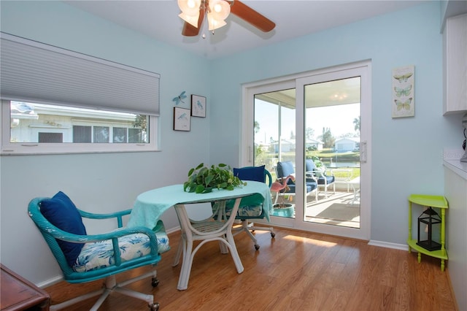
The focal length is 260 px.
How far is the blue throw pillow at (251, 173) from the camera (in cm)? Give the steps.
Edges: (233, 174), (265, 173)
True span ≈ 39.6 cm
Span in the image = √((265 − 233)² + (174 − 173)²) = 32 px
Depth = focal length × true span / span in the image = 260 × 39.6 / 32 = 321.8 cm
